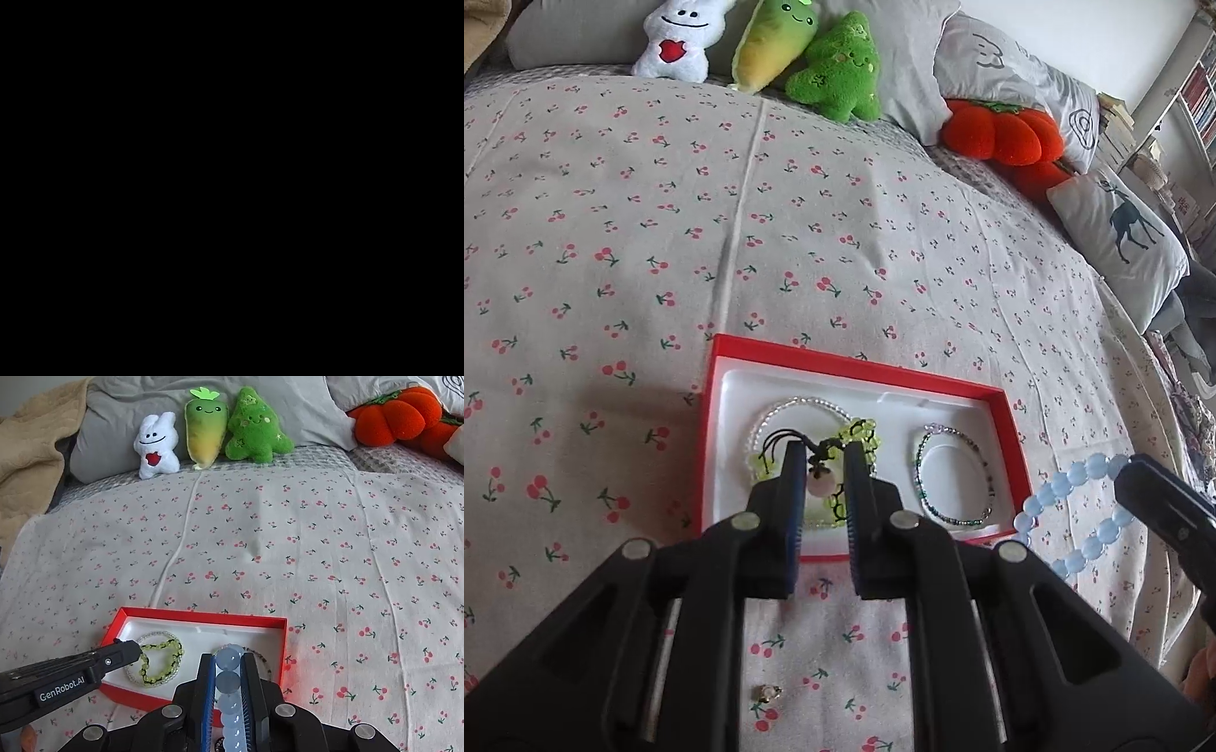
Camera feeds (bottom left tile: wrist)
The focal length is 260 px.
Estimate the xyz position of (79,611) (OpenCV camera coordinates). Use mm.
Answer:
(-229, 66, 337)

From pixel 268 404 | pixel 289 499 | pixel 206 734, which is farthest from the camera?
pixel 268 404

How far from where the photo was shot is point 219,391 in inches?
23.57

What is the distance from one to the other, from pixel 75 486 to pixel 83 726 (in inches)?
34.05

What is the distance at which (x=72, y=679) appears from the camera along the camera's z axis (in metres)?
0.104

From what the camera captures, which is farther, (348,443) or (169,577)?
(348,443)

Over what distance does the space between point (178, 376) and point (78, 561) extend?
0.641 metres

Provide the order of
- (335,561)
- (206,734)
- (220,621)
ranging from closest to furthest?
(206,734)
(220,621)
(335,561)

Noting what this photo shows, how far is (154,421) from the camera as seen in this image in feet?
1.962

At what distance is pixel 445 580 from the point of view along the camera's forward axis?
0.268 meters

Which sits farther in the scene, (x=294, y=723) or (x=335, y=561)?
(x=335, y=561)

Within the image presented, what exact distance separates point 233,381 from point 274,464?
29.4 cm

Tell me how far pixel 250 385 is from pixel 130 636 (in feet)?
2.179

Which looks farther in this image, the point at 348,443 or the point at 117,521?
the point at 348,443

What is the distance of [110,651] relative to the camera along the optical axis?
16.5 centimetres

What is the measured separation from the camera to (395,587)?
0.282 meters

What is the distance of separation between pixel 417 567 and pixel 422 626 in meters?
0.106

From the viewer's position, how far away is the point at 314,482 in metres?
0.427

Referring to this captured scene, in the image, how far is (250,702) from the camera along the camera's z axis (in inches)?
3.11

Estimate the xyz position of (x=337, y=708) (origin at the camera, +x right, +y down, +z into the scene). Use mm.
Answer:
(96, 127, 192)

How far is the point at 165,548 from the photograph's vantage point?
41.1 centimetres

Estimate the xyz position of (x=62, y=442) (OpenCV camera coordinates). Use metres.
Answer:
(-0.581, -0.446, 0.691)

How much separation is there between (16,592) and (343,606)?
62.9 centimetres
